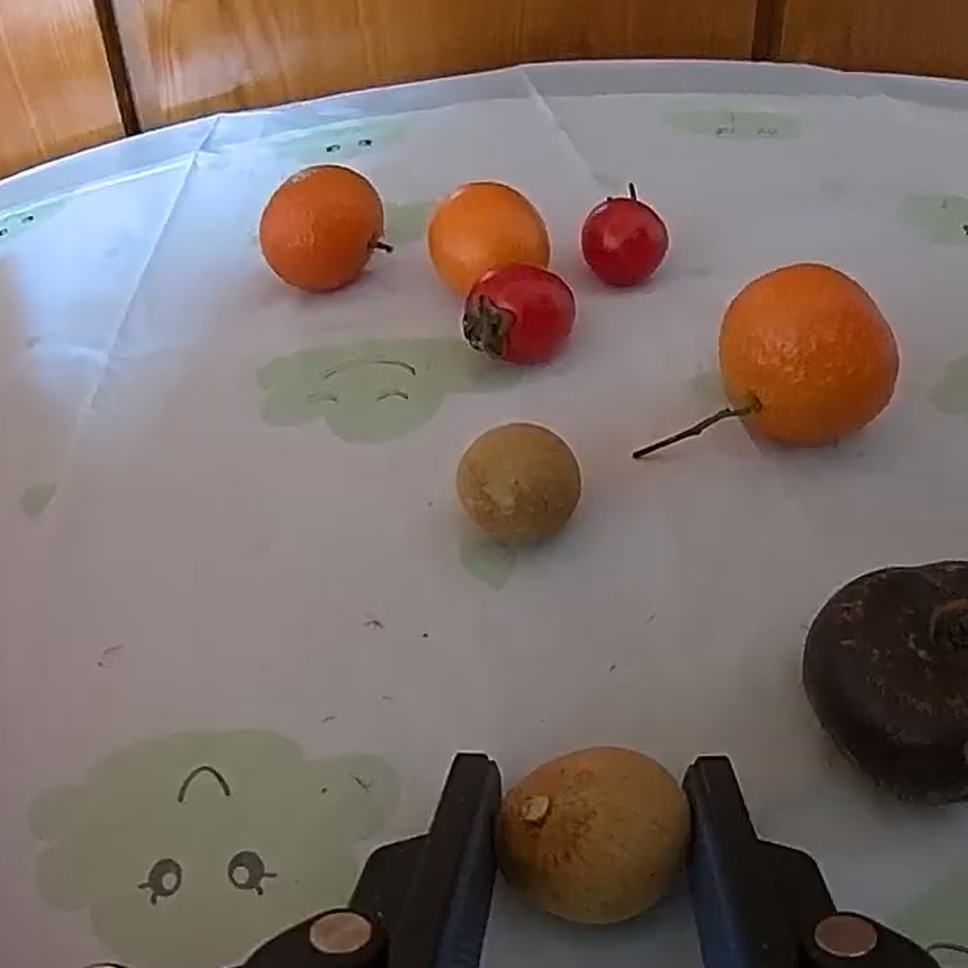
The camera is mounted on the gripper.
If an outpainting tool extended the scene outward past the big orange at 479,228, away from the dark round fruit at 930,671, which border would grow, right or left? Left
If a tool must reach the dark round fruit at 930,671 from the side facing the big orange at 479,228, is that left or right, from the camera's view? Left
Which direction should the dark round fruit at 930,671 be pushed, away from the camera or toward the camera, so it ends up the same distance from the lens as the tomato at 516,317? Away from the camera
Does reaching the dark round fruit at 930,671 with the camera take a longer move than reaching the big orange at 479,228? No
